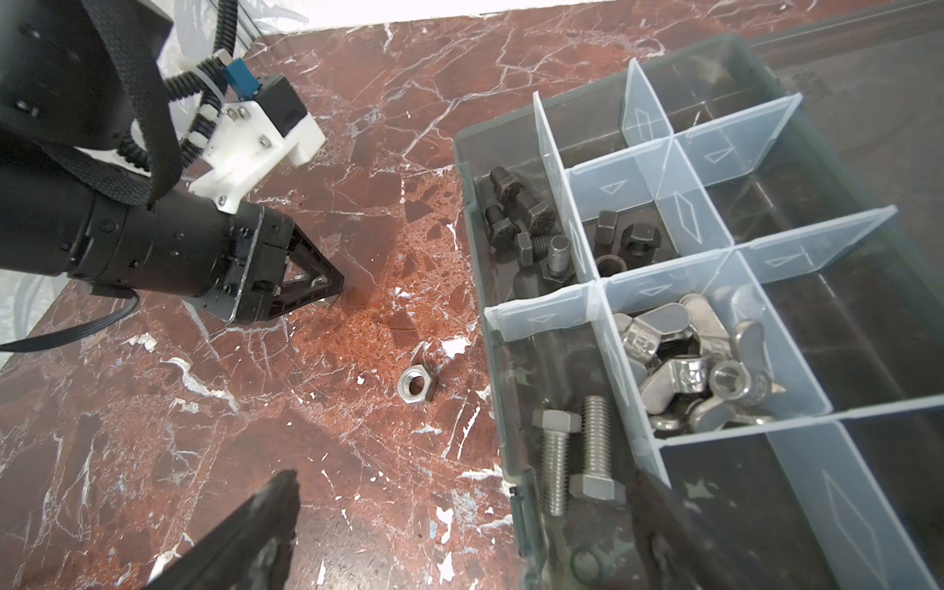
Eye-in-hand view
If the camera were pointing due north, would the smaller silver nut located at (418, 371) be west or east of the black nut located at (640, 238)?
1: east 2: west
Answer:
2
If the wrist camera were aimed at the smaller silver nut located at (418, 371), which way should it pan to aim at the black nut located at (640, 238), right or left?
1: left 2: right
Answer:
2
